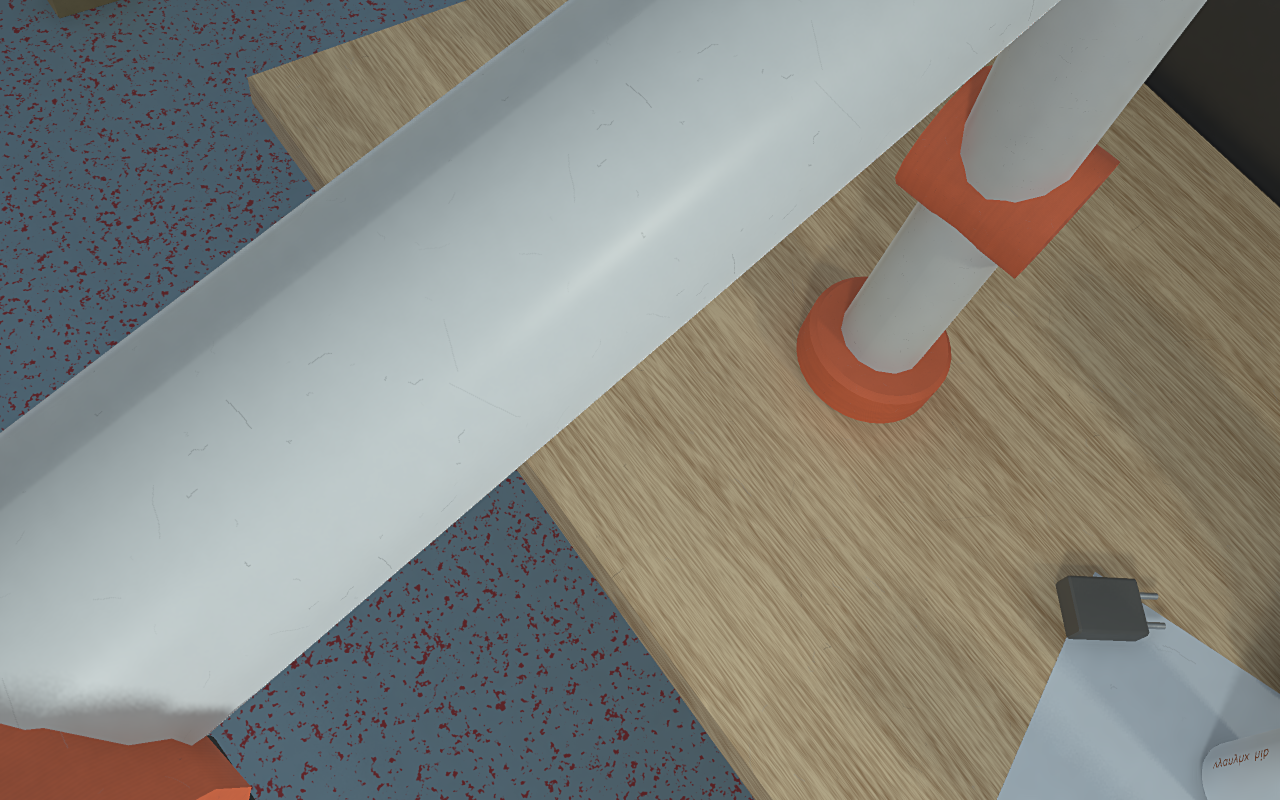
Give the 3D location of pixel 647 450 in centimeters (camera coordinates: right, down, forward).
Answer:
(0.5, 3.1, 64.6)

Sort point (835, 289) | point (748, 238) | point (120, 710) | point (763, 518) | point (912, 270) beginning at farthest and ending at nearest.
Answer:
point (835, 289) → point (763, 518) → point (912, 270) → point (748, 238) → point (120, 710)

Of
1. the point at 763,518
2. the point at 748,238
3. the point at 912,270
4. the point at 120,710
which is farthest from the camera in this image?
the point at 763,518

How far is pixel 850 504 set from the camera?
0.66m

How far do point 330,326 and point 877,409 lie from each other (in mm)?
553

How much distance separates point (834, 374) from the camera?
66.0 cm

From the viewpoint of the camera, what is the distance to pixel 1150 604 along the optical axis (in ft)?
2.17

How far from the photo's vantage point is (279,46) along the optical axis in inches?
62.12

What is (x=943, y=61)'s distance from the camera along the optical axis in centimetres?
18.1

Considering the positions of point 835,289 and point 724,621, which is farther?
point 835,289

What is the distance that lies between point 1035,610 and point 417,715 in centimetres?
74.9

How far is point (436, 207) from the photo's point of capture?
15.4 cm

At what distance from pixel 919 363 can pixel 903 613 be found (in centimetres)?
16.1

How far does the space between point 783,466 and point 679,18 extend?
0.51m

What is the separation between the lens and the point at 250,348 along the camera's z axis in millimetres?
148

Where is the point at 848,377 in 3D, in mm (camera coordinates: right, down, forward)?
(132, -14, 658)

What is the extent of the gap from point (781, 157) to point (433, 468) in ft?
0.24

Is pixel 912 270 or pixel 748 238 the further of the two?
pixel 912 270

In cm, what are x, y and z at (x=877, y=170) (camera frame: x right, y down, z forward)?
(18.2, -17.6, 79.6)

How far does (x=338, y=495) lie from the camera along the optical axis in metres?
0.15

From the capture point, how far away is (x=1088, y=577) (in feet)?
2.11

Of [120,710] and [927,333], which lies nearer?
[120,710]

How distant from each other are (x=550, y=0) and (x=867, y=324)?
0.38 metres
